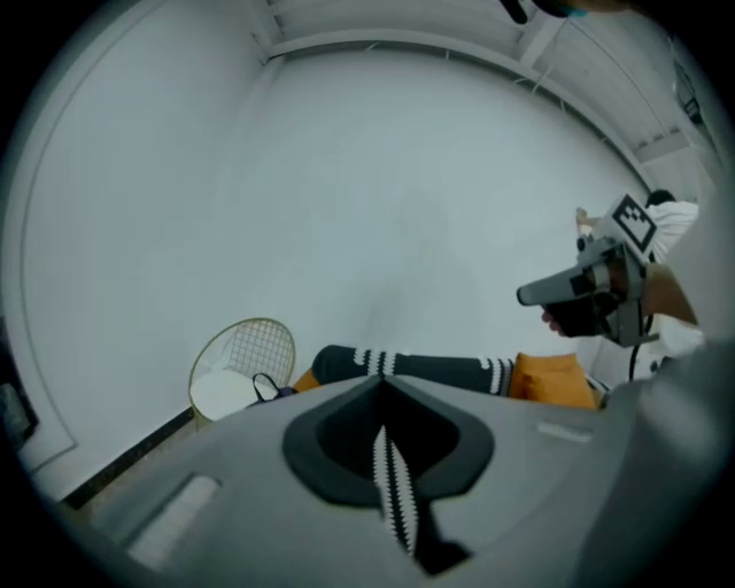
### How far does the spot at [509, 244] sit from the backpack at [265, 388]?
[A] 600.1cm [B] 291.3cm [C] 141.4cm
C

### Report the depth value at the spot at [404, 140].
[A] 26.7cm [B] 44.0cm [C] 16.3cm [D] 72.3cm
D

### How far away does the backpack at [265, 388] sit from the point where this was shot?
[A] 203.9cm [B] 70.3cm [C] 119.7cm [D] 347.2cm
B

